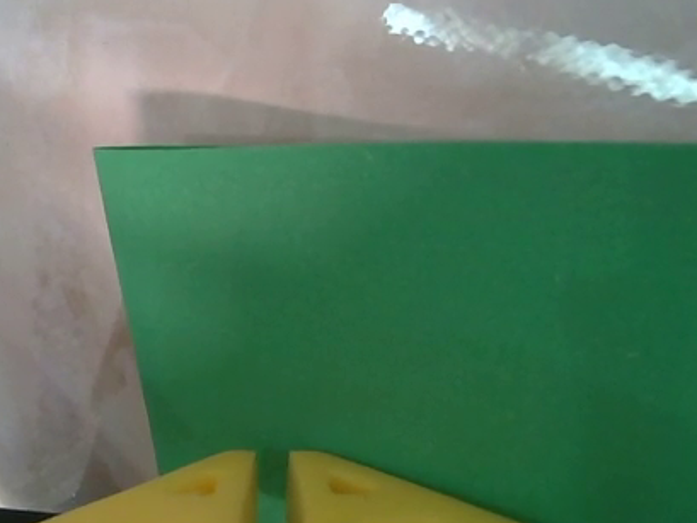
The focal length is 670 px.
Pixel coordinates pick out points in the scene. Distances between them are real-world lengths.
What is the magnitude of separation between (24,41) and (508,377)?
0.091 m

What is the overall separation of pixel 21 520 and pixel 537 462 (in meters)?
0.081

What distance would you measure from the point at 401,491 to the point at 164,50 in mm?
63

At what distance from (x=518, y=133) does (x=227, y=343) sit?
0.049 meters

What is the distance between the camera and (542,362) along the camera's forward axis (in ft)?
0.223

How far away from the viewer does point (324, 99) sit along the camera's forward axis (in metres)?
0.075

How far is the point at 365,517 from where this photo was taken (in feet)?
0.238

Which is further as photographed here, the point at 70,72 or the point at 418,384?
the point at 70,72

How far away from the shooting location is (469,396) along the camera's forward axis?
7.4cm

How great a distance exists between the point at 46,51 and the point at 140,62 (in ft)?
0.076

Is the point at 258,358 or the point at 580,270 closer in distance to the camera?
the point at 580,270

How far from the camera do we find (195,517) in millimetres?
71

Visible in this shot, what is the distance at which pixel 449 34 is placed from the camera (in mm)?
65

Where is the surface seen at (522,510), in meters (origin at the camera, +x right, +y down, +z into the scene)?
(0.018, 0.026, 0.074)

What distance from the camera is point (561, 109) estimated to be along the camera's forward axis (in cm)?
6.2

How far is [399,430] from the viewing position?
8.0 centimetres

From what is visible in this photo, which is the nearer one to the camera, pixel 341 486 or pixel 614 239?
pixel 614 239

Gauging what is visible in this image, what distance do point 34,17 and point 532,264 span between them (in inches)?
3.38

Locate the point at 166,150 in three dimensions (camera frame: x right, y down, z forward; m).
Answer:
(-0.024, -0.015, 0.087)

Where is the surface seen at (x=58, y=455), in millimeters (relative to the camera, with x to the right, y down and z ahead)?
(-59, 40, 132)

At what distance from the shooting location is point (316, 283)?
80 mm
